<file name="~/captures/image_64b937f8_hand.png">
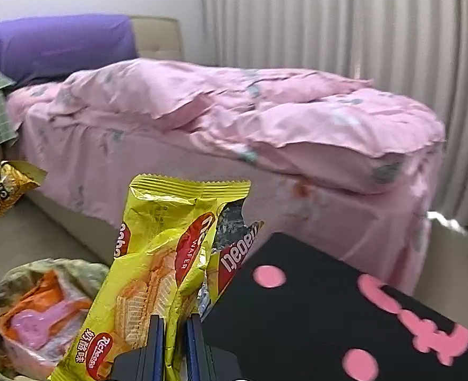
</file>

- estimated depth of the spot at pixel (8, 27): 57 inches
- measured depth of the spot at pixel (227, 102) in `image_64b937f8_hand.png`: 30 inches
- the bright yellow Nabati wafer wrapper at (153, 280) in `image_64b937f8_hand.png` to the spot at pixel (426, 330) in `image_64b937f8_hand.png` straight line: 16 inches
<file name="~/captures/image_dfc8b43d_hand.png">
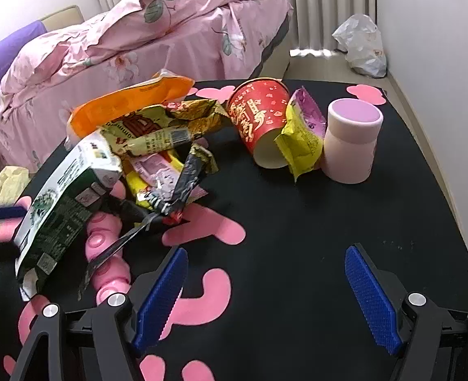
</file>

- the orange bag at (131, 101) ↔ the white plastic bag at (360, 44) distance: 64 inches
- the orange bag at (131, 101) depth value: 9 inches
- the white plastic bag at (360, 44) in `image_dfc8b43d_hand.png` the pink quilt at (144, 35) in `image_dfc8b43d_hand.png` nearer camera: the pink quilt
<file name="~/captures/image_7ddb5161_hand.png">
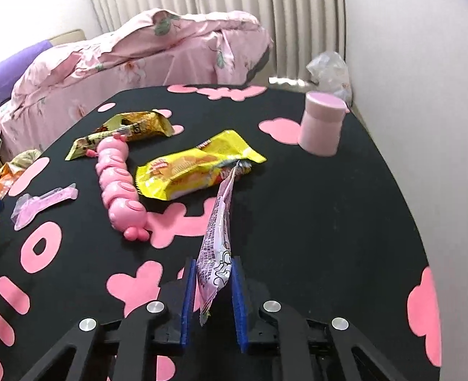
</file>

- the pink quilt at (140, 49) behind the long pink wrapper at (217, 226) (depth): 13 inches
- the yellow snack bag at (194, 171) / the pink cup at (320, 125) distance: 6 inches
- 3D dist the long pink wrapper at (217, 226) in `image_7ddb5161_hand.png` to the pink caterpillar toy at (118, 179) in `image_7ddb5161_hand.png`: 4 inches
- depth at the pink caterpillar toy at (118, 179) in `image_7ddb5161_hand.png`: 7 inches
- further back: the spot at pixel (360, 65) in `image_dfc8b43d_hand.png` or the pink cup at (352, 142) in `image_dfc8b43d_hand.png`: the spot at pixel (360, 65) in `image_dfc8b43d_hand.png`
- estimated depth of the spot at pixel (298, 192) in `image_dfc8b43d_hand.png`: 9 inches
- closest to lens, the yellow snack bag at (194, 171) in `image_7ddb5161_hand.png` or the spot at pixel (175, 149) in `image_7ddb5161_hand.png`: the yellow snack bag at (194, 171) in `image_7ddb5161_hand.png`
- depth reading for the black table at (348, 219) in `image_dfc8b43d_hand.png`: 8 inches
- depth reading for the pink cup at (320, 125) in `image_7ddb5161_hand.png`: 9 inches
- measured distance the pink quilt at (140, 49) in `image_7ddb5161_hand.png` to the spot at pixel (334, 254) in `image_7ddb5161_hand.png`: 24 inches
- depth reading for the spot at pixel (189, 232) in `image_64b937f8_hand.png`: 6 inches
